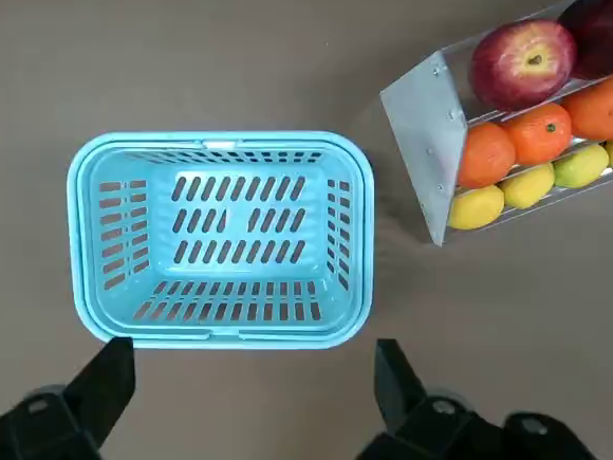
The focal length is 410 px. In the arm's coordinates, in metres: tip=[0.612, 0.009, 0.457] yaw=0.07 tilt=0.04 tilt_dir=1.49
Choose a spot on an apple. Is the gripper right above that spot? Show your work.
Apple: at (524, 60)
Where the gripper would land: (276, 221)
Gap right in the picture ≈ 0.212 m
Gap up in the picture ≈ 0.160 m
Picture right, in the arm's axes = (cos(yaw), sin(yaw)) = (cos(0.07), sin(0.07)) = (0.998, 0.070)
Picture up, in the arm's axes = (-sin(yaw), cos(yaw)) = (-0.070, 0.998)
Move = gap right × picture right + gap up × picture up = 0.212 × (0.998, 0.070) + 0.160 × (-0.070, 0.998) = (0.200, 0.175) m
Goal = tip + move = (0.612, 0.009) + (0.200, 0.175) = (0.812, 0.184) m
Distance to move = √(0.200² + 0.175²) = 0.266 m
Lined up (within 0.02 m)? 0.266 ≥ 0.02, so no
